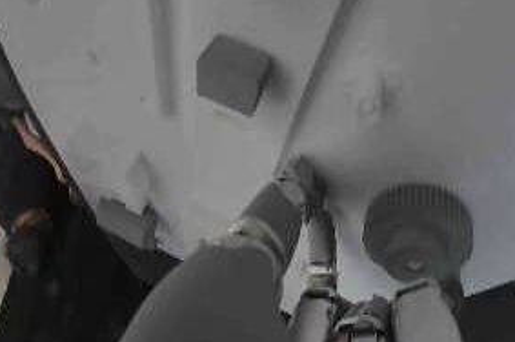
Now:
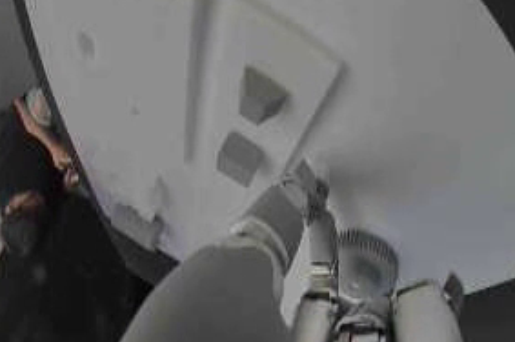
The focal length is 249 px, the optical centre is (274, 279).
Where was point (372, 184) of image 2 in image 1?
[445, 101]
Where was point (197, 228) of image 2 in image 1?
[194, 213]
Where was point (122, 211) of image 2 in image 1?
[108, 207]
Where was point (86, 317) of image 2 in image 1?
[101, 329]
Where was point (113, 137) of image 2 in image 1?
[79, 109]
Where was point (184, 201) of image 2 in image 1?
[173, 177]
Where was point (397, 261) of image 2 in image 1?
[472, 224]
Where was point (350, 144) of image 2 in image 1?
[412, 31]
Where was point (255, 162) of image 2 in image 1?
[260, 70]
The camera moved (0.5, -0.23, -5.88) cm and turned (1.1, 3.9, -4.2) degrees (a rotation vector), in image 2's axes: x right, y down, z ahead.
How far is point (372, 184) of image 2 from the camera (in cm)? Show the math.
In image 1: (445, 101)
Lens distortion: too large to triangulate
Estimated depth ~ 13.2 cm
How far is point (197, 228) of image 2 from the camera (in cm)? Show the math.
In image 1: (194, 213)
Lens distortion: too large to triangulate
Estimated depth ~ 25.0 cm
